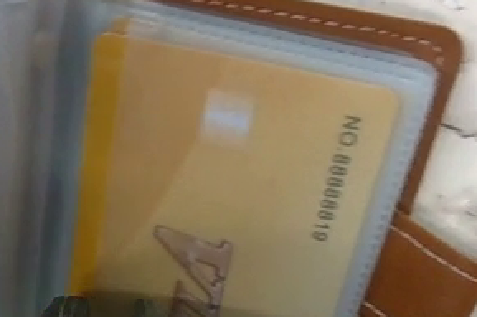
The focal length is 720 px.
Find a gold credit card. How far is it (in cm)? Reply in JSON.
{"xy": [235, 146], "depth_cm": 12.6}
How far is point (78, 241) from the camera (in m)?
0.14
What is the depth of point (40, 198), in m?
0.14
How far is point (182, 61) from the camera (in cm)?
12.5
